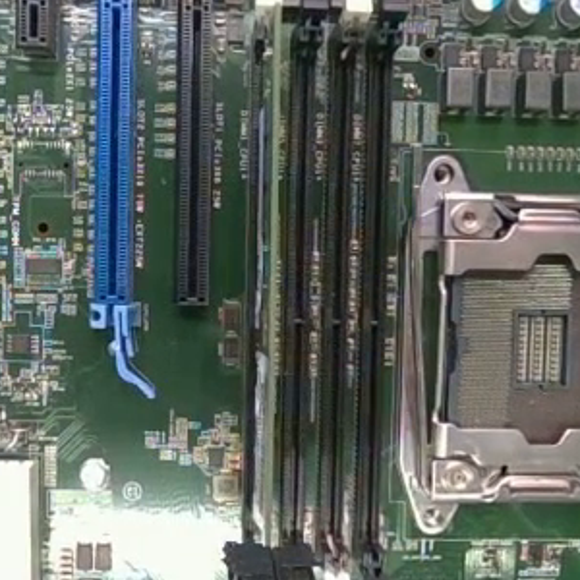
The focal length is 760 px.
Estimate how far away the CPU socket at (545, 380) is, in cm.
20.9
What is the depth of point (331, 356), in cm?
20.7
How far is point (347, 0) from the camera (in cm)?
18.6
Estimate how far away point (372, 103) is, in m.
0.203
